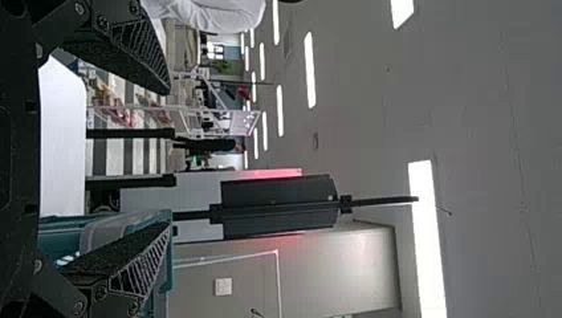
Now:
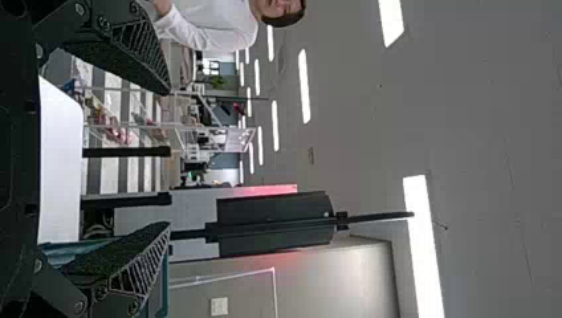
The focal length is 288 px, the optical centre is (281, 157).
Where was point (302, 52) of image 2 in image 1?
[308, 35]
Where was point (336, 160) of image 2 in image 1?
[340, 146]
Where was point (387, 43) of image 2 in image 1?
[396, 24]
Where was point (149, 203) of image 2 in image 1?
[154, 184]
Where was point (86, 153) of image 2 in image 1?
[91, 134]
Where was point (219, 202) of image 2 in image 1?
[223, 184]
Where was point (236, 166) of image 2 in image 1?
[241, 151]
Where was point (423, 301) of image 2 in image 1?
[424, 284]
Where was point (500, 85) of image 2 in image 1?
[512, 67]
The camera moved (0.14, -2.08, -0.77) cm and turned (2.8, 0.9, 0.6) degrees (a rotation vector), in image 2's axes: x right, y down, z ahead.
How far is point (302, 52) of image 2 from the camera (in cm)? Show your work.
Same point in image 1: (308, 35)
Lens distortion: small
Without the rotation = (308, 35) rotated by (-2.8, -0.9, -0.6) degrees = (302, 51)
Shift in y = 51 - 52 = -1 px, too small to triangulate
Depth ~ 480.7 cm
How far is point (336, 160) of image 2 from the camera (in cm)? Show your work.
Same point in image 1: (340, 146)
Lens distortion: small
Without the rotation = (340, 146) rotated by (-2.8, -0.9, -0.6) degrees = (335, 160)
Shift in x = 335 - 336 = -1 px, too small to triangulate
Depth ~ 363.9 cm
